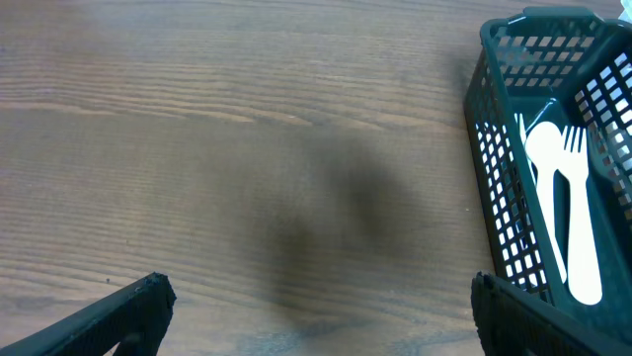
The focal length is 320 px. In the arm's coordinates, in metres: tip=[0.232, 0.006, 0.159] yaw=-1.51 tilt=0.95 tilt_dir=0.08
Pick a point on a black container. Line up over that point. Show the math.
Black container: pixel (494, 188)
Where the gripper would land: (322, 329)
Gap right in the image ≈ 0.141 m
Gap up in the image ≈ 0.103 m
Image right, in the arm's axes = (cos(yaw), sin(yaw)) = (cos(-1.51), sin(-1.51)) = (0.061, -0.998)
Image up, in the arm's axes = (-sin(yaw), cos(yaw)) = (0.998, 0.061)
Move = gap right × image right + gap up × image up = 0.141 × (0.061, -0.998) + 0.103 × (0.998, 0.061) = (0.111, -0.134) m
Target = tip + move = (0.232, 0.006) + (0.111, -0.134) = (0.343, -0.128) m
Distance to move = √(0.111² + (-0.134)²) = 0.174 m
Already lined up (within 0.02 m)? 0.174 ≥ 0.02, so no
